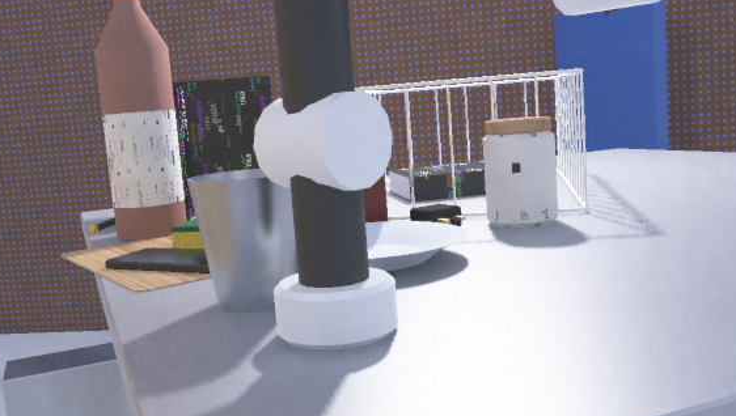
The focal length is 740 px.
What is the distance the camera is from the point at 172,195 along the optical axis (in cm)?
91.4

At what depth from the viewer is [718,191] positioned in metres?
0.946

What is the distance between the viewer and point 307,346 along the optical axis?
44.7 centimetres

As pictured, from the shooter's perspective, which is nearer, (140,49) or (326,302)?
(326,302)

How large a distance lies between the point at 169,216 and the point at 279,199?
42.6 cm

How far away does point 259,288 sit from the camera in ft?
1.757

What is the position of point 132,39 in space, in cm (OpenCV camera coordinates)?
(-28.1, -20.1, 87.4)

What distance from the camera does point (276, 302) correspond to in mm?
462

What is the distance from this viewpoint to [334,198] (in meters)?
0.447

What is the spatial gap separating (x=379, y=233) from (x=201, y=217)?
253 millimetres

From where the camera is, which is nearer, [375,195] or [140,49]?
[375,195]

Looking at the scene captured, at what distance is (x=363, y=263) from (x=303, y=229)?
0.143ft

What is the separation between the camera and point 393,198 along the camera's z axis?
1.123 meters

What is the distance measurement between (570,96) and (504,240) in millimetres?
323

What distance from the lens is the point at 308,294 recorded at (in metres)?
0.443

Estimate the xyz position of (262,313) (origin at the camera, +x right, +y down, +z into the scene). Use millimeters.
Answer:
(-77, 77, 537)

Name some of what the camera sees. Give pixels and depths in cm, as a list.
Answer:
- bottle (139, 122): 88.3 cm
- cup (245, 236): 52.4 cm
- jar (520, 172): 78.4 cm
- phone (161, 260): 71.2 cm

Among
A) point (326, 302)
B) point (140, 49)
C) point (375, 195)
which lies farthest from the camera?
point (140, 49)
